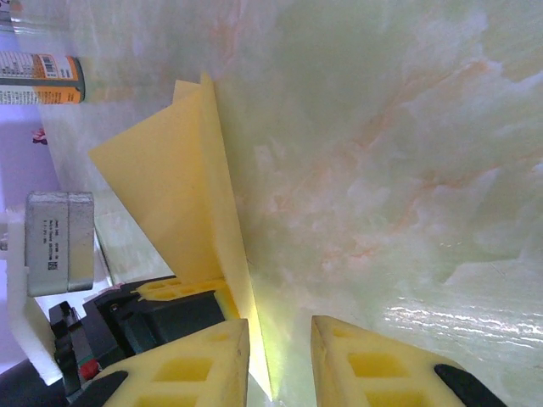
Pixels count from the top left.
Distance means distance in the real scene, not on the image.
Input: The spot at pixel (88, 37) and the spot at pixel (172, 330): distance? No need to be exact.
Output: 0.32 m.
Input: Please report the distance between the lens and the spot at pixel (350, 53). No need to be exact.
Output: 0.13 m.
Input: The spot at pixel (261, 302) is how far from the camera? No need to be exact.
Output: 0.21 m.
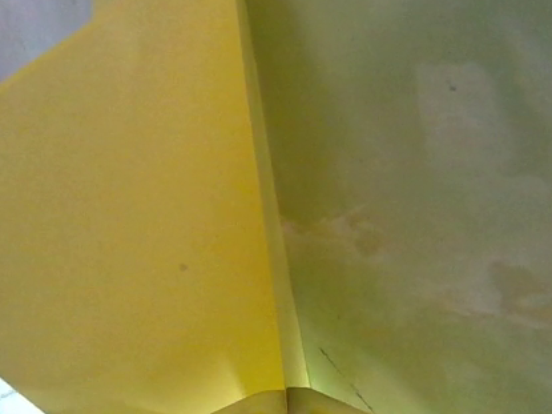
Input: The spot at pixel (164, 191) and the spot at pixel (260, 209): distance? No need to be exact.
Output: 0.02 m.
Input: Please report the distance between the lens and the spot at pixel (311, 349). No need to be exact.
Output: 0.13 m.
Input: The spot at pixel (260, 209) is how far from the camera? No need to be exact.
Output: 0.11 m.
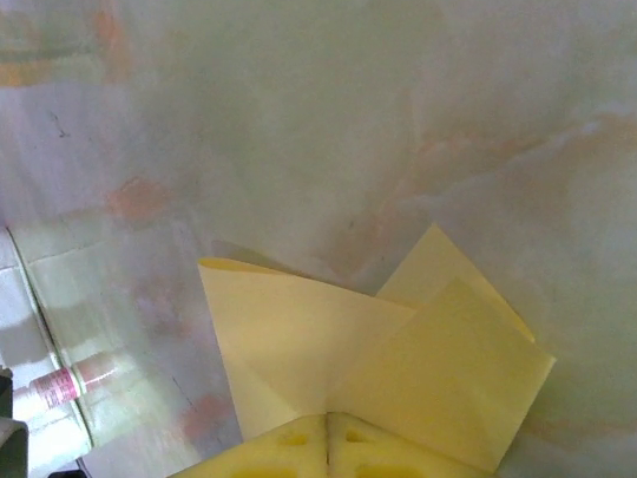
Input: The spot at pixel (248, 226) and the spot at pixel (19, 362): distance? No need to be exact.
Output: 0.43 m.
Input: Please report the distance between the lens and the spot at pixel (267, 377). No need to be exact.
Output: 0.10 m.
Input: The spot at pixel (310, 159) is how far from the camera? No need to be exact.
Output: 0.08 m.
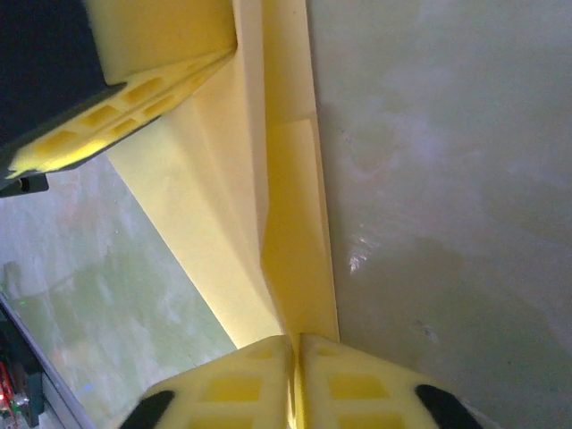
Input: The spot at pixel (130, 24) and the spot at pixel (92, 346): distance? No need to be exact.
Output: 0.20 m.
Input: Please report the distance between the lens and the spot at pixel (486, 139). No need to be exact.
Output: 0.06 m.
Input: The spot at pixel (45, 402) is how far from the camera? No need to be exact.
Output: 0.30 m.
